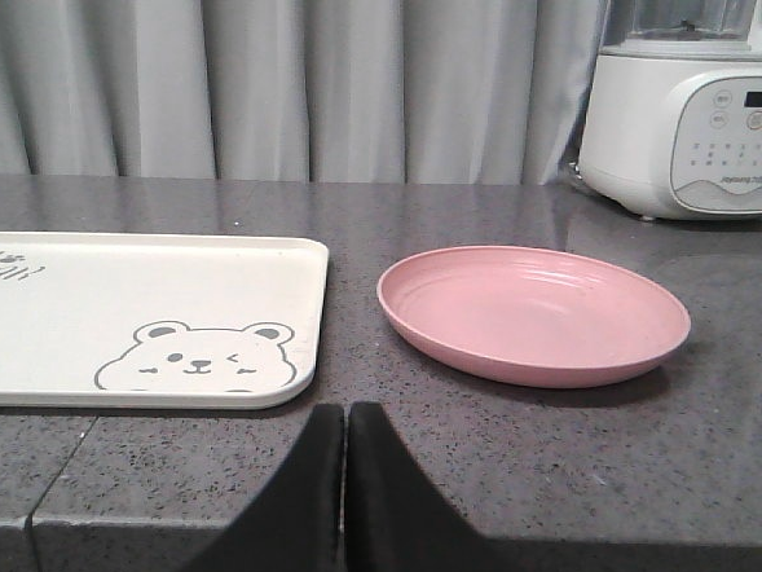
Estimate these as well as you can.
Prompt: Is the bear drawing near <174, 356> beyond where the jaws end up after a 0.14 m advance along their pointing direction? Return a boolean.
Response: true

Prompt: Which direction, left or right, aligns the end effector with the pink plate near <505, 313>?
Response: right

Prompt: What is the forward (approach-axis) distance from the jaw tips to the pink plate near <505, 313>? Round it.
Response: about 0.31 m

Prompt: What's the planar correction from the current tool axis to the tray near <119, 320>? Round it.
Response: left 0.15 m and down 0.11 m

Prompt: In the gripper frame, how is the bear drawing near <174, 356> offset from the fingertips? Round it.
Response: left 0.10 m, down 0.11 m and forward 0.25 m

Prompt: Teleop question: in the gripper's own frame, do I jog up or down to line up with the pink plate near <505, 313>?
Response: down

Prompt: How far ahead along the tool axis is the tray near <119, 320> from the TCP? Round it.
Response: about 0.30 m

